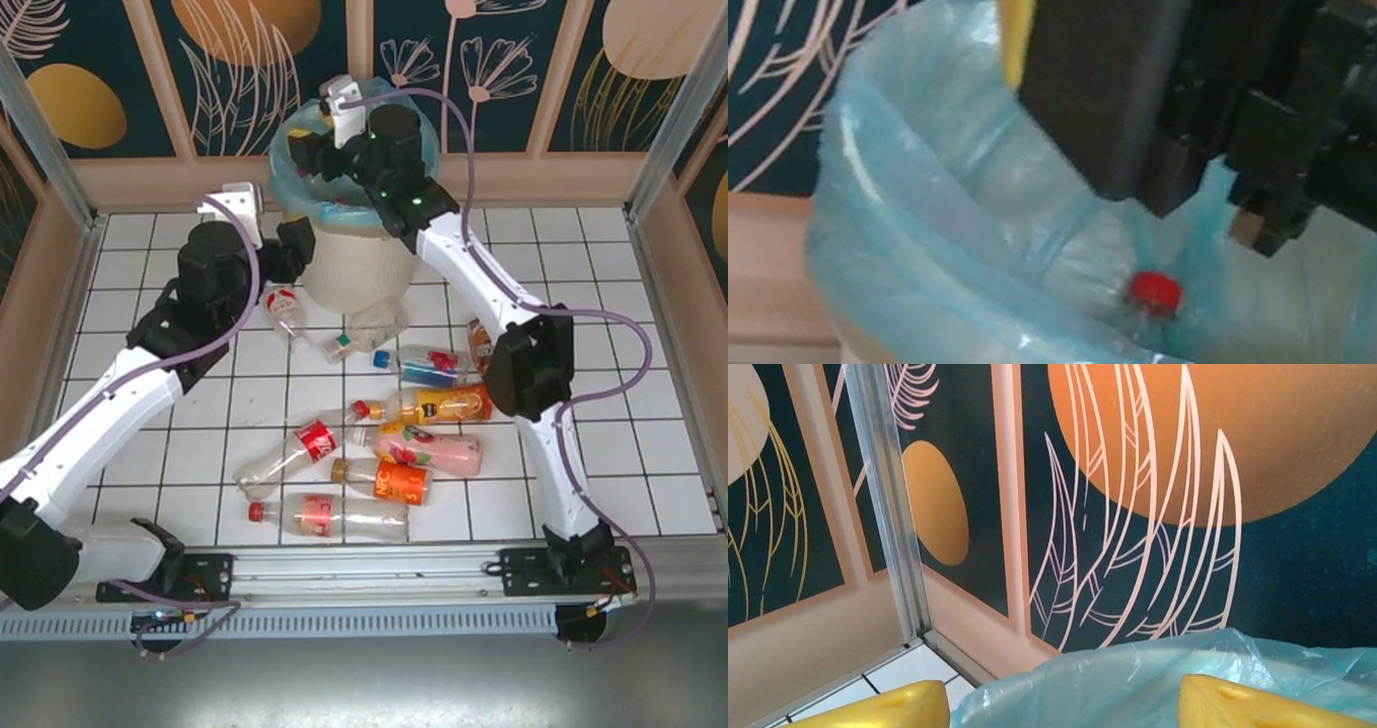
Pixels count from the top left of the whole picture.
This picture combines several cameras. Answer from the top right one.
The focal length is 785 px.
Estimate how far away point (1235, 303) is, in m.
0.42
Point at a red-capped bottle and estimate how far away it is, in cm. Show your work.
Location: (1160, 293)
Edge pixels: (1124, 298), (1173, 319)
Apparent size = √((1173 - 1124)² + (319 - 298)²) = 53 px
Physical size ≈ 3.1 cm
Distance from the camera = focal length · physical size / apparent size = 785 · 3.1 / 53 = 45.9 cm
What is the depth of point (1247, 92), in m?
0.17
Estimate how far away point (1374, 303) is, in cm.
36.5
